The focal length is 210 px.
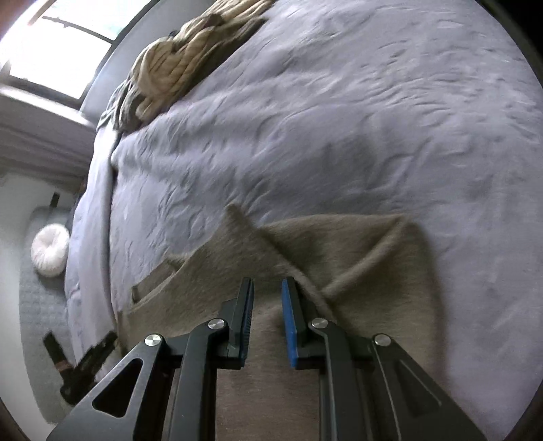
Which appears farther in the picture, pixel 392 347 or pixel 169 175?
pixel 169 175

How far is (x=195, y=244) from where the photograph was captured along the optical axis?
202 millimetres

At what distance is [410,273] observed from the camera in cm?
9.6

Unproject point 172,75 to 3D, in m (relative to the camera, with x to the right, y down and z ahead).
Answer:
(-0.187, -0.305, 0.293)

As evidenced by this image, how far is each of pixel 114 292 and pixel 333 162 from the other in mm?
480

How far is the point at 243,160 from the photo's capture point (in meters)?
0.17

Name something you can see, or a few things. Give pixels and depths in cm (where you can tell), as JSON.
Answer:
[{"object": "bright window", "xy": [51, 51]}, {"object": "garment", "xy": [367, 244], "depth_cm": 11.1}]

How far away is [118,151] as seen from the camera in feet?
1.42

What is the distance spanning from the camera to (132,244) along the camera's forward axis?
0.31 meters

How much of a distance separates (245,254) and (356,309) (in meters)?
0.08

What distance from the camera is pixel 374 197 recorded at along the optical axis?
0.365ft

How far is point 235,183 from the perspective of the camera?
0.559ft

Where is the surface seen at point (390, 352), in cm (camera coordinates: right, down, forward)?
(4.6, 4.5, 5.9)

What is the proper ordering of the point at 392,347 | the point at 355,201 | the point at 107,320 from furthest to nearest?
1. the point at 107,320
2. the point at 355,201
3. the point at 392,347

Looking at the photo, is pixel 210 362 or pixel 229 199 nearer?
pixel 210 362

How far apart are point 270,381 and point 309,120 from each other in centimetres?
18.2

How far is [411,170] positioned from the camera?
0.317 feet

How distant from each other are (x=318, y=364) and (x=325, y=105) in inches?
6.23
